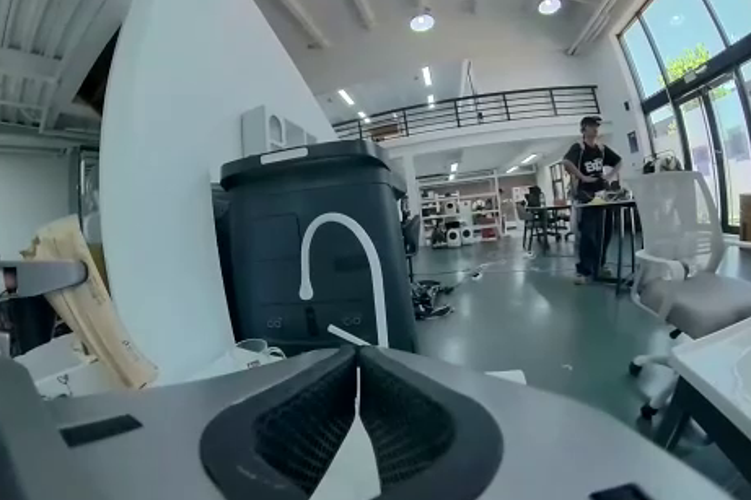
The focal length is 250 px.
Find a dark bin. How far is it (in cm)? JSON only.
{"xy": [276, 197], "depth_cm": 66.0}
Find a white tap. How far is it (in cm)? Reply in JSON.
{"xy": [344, 220], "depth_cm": 40.2}
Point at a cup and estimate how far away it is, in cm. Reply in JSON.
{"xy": [250, 354], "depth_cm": 43.3}
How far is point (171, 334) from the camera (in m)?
0.485
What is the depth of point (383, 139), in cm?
530.1
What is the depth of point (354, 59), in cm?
532.3
